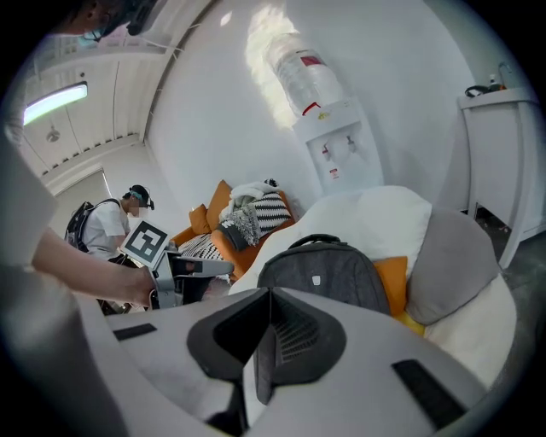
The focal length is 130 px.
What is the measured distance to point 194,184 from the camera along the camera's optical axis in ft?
5.146

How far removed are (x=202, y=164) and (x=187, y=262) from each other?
1.505 m

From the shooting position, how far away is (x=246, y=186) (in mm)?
835

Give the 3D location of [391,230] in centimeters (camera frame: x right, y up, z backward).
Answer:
(34.0, -2.1, -29.8)

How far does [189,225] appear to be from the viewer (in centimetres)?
236.6

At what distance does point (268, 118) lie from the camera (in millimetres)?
764

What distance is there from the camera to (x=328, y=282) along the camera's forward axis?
281mm

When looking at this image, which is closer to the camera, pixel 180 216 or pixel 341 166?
pixel 341 166

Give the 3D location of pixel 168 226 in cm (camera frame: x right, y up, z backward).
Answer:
(-203.3, -7.1, -208.0)

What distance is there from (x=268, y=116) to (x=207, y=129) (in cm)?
70.1

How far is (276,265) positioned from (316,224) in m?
0.222

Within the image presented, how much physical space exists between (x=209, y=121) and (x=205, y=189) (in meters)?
0.797

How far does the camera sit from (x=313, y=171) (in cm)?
54.5

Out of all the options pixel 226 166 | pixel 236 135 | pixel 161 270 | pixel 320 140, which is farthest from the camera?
pixel 226 166

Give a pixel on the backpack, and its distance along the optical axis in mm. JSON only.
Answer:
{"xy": [329, 273], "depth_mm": 288}

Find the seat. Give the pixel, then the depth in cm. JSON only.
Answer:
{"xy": [375, 213], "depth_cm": 33.5}

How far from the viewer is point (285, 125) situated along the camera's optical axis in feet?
2.446

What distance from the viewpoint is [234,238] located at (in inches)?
22.66

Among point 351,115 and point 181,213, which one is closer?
point 351,115
